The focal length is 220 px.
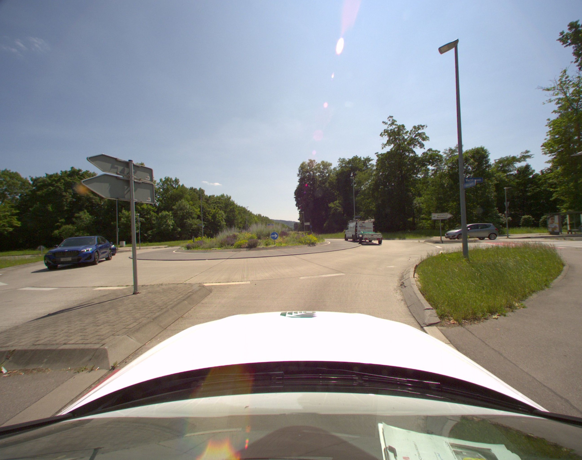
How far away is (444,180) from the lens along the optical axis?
1519 inches

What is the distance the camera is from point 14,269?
1218cm

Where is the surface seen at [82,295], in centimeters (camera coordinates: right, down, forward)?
(-566, 174, 579)

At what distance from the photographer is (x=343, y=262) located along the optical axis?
31.1 feet

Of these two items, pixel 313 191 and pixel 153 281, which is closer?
pixel 153 281

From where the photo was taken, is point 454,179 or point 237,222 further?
point 237,222

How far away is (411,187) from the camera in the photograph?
4092 centimetres

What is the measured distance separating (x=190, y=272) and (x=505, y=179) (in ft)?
174

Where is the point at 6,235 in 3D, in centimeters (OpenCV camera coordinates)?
(-5984, 149, 4517)

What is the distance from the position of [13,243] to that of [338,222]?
72.3 metres

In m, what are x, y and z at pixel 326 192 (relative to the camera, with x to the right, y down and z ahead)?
(8.80, -10.01, 60.39)

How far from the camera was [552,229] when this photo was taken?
23.7 m

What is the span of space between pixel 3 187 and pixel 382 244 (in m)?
73.4

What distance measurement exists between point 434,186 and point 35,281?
4466 cm

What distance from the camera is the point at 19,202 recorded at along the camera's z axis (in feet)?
175

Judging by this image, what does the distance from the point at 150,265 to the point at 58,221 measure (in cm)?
5483

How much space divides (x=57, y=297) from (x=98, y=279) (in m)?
2.09

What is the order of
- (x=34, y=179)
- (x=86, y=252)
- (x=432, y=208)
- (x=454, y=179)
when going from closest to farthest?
(x=86, y=252) < (x=454, y=179) < (x=432, y=208) < (x=34, y=179)

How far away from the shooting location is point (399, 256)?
10.7 meters

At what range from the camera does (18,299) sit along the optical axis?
5.69 m

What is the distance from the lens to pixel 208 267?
9144 mm

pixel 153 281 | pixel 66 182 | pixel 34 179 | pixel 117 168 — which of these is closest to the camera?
pixel 117 168

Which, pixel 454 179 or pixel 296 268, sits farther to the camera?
pixel 454 179
